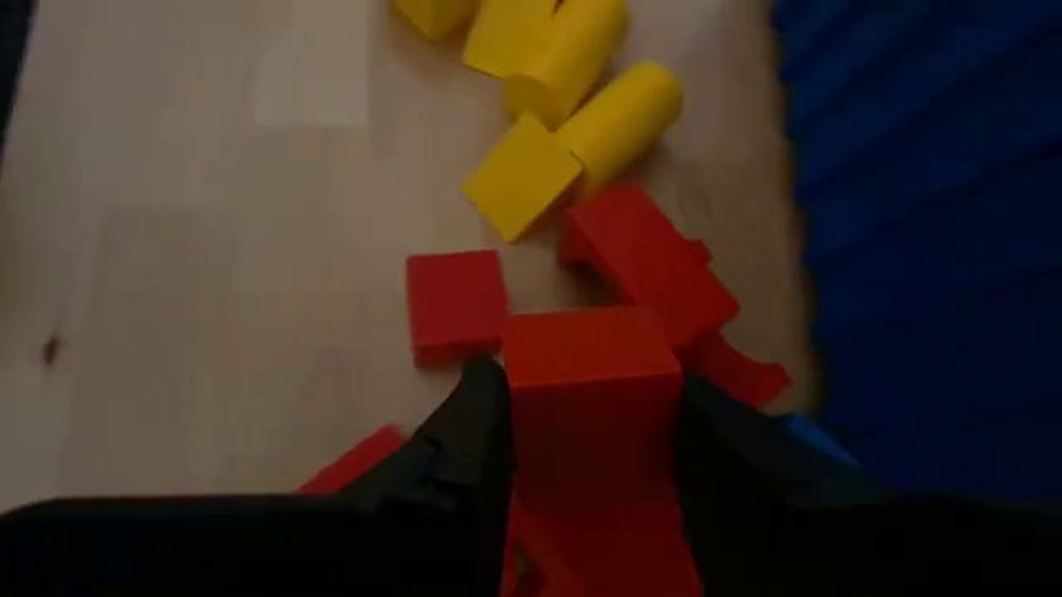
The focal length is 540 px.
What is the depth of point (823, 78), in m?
0.235
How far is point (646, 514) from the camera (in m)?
0.112
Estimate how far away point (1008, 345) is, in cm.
14.4
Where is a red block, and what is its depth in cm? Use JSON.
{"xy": [455, 287], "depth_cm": 18.5}
